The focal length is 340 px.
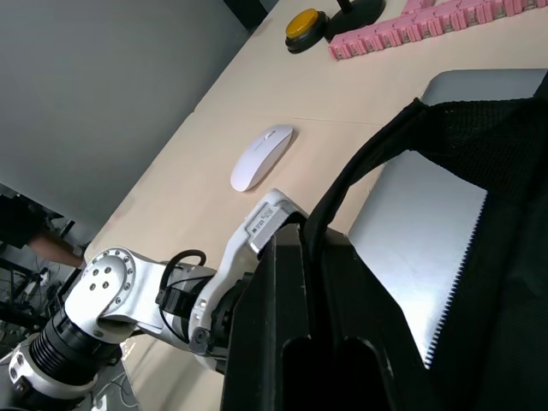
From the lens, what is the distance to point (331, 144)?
0.382 metres

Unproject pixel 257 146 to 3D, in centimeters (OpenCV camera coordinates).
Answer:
(-2.1, -7.8, 45.8)

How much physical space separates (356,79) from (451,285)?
33.3 centimetres

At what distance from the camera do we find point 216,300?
0.666 ft

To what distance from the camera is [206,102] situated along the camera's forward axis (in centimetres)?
71.7

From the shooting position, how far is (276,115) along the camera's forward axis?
49.5cm

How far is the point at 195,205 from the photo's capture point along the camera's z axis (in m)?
0.494

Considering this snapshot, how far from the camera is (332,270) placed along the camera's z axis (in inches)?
2.78

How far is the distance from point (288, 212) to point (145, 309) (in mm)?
129

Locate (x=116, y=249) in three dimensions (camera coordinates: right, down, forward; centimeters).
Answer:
(-12.7, 3.7, 27.3)

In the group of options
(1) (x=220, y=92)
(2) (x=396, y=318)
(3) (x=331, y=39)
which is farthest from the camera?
(1) (x=220, y=92)

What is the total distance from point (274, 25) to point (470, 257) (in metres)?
0.709

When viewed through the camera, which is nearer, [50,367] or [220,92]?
[50,367]

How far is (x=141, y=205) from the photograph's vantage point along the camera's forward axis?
628 mm

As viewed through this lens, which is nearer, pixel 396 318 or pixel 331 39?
pixel 396 318

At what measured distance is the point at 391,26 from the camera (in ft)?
1.333

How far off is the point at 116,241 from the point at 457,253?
0.588m

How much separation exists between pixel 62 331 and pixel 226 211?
22.6cm

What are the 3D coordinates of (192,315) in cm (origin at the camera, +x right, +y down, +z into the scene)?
(-4.9, 6.7, 20.4)

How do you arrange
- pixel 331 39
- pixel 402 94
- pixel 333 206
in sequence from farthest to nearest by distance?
pixel 331 39, pixel 402 94, pixel 333 206

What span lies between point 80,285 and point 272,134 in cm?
29.3

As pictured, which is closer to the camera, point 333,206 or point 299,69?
point 333,206

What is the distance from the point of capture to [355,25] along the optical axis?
0.484 metres
